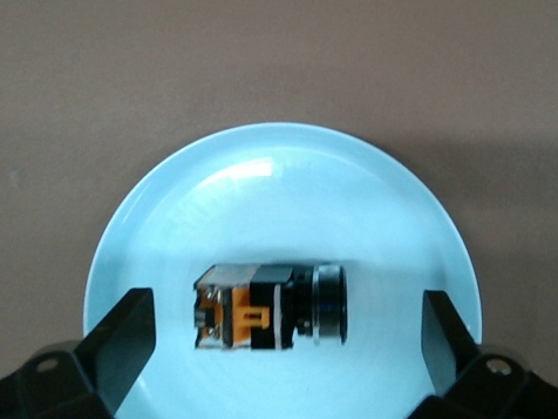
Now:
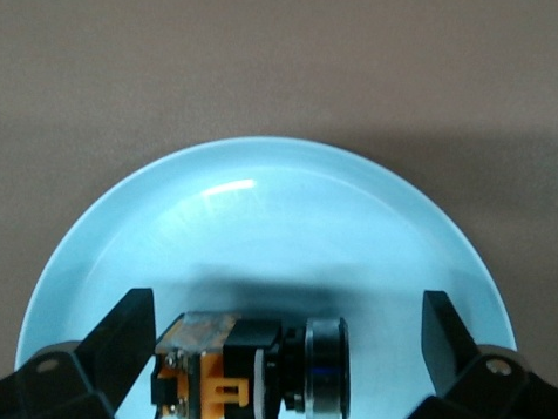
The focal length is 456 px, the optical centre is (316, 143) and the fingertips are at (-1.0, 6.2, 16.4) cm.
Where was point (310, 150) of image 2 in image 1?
[316, 134]
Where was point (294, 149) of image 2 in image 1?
[304, 133]
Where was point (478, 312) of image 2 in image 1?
[454, 282]
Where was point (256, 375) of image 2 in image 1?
[276, 304]
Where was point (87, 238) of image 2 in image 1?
[137, 206]
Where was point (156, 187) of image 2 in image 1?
[191, 164]
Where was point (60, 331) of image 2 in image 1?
[116, 288]
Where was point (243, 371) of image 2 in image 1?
[265, 301]
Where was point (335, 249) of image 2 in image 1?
[339, 215]
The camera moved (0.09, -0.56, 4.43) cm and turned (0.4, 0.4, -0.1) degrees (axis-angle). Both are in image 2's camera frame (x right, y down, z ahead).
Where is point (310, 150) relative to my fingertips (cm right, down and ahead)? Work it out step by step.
In image 1: (316, 134)
Lens distortion: small
Corrected for the turn = (316, 134) rotated by (-0.4, -0.4, 0.1) degrees = (313, 137)
Shift in y = 137 − 150 = -13 px
Pixels from centre = 137 − 143 = -6 px
Depth = (focal length × move down − pixels from centre × move ahead) ÷ shift = (456 × (-0.56) − (-6) × 4.43) ÷ (-13) = (-255.36 − (-26.58)) ÷ (-13) = -228.78 ÷ (-13) = 17.6 cm
Right of the camera = (x − centre x) × depth ÷ focal length = (310 − 316) × 17.6 ÷ 456 = -0.2 cm
Down from the camera = (y − centre y) × depth ÷ focal length = (150 − 143) × 17.6 ÷ 456 = 0.3 cm
Offset = (right, down, depth) − fingertips = (-0.2, 0.3, 17.6) − (-1.0, 6.2, 16.4) = (0.8, -5.9, 1.2) cm
Between the fingers? no
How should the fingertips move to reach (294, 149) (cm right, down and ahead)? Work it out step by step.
In image 1: (304, 133)
Lens distortion: small
Corrected for the turn = (304, 133) rotated by (-0.4, -0.4, 0.1) degrees = (301, 136)
Shift in y = 136 − 149 = -13 px
Pixels from centre = 136 − 143 = -7 px
Depth = (focal length × move down − pixels from centre × move ahead) ÷ shift = (456 × (-0.56) − (-7) × 4.43) ÷ (-13) = (-255.36 − (-31.01)) ÷ (-13) = -224.35 ÷ (-13) = 17.3 cm
Right of the camera = (x − centre x) × depth ÷ focal length = (294 − 316) × 17.3 ÷ 456 = -0.8 cm
Down from the camera = (y − centre y) × depth ÷ focal length = (149 − 143) × 17.3 ÷ 456 = 0.2 cm
Offset = (right, down, depth) − fingertips = (-0.8, 0.2, 17.3) − (-1.0, 6.2, 16.4) = (0.2, -6.0, 0.9) cm
Between the fingers? no
